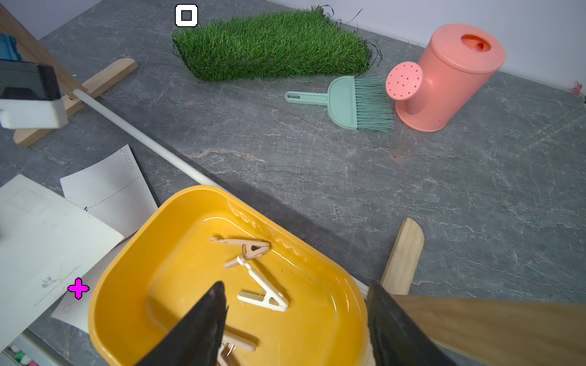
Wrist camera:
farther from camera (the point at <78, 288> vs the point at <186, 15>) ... The point at <186, 15>.
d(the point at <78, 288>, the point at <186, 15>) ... 56.6cm.
